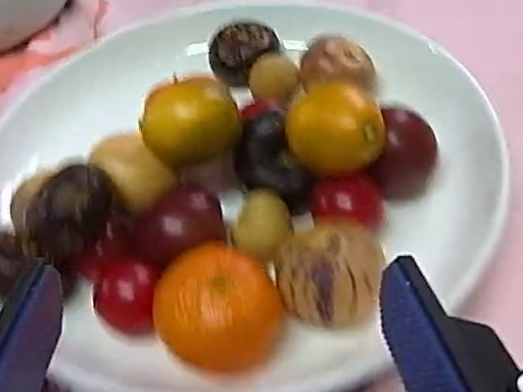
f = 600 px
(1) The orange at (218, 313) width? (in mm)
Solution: Around 47 mm across.
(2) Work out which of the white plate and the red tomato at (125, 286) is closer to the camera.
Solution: The red tomato is closest.
